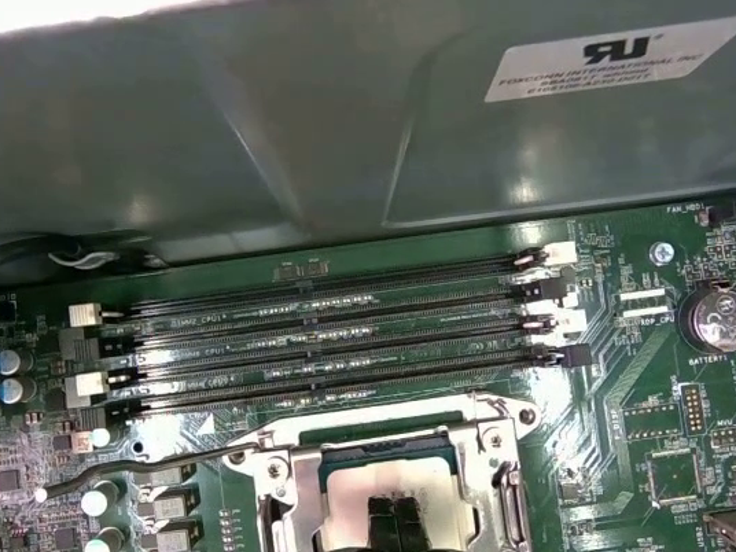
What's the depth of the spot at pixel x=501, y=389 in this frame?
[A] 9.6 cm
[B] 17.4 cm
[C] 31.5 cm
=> B
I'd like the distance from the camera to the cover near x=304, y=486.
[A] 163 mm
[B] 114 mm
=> A
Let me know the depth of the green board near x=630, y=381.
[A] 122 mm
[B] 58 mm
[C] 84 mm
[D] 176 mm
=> D
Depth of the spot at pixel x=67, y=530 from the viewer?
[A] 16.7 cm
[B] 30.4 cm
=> A
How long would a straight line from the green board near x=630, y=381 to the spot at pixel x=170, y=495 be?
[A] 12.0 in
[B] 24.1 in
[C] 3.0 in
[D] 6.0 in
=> D
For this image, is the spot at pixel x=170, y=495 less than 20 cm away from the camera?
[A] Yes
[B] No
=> A
